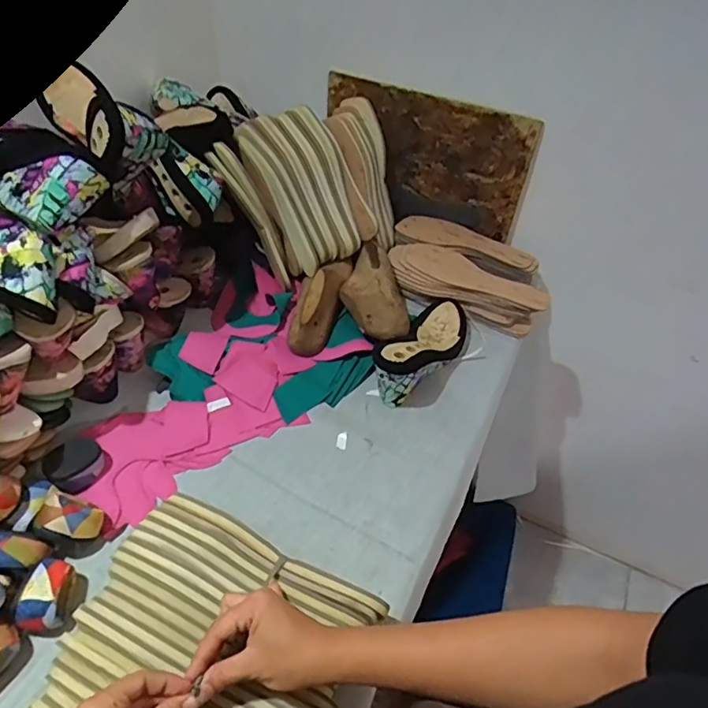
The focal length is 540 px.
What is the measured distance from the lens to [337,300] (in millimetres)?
808

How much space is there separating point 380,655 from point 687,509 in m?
1.020

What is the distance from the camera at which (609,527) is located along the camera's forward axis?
1.267 metres

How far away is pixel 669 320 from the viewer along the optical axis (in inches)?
34.90

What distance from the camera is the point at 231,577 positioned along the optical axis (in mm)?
496

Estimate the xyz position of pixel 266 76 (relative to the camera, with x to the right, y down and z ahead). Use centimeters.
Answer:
(-15.4, -49.0, 95.7)

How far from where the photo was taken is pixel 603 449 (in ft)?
3.863

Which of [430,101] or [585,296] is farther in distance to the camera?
[585,296]

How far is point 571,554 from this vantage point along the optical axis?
138.0cm

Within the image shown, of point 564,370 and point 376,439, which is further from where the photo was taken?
point 564,370

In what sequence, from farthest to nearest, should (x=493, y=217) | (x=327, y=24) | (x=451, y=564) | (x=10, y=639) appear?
(x=451, y=564) > (x=493, y=217) > (x=327, y=24) > (x=10, y=639)

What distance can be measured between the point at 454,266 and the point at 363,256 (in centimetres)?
14.9

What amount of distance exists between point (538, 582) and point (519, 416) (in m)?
0.459

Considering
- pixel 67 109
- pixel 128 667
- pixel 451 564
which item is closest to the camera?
pixel 128 667

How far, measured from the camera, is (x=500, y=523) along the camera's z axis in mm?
1376

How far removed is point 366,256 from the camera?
879mm

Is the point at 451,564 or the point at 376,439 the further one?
the point at 451,564

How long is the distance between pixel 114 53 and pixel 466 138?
1.769 feet

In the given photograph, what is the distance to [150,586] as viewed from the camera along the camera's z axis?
47.9cm

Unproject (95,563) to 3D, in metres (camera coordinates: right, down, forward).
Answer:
(-0.274, 0.222, 0.576)

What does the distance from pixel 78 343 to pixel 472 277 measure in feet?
1.833

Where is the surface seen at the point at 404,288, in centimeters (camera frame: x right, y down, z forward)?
(8.2, -10.7, 87.9)

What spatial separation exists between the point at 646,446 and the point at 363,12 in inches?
38.19
